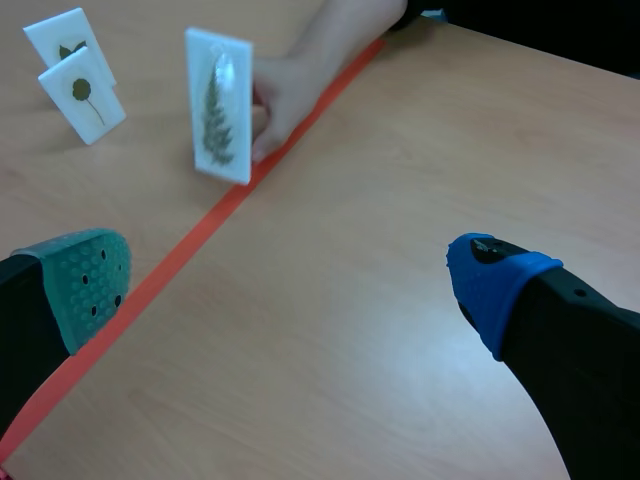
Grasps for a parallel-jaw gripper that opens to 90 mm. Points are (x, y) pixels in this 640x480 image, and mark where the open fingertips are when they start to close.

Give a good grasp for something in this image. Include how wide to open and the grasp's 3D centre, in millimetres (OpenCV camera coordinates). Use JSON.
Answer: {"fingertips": [[46, 113], [111, 67]], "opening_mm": 85, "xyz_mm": [-250, -151, 392]}

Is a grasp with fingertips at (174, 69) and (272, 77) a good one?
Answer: Yes

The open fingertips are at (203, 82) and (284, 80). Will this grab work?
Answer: No

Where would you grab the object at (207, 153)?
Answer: [[171, 68], [274, 82]]

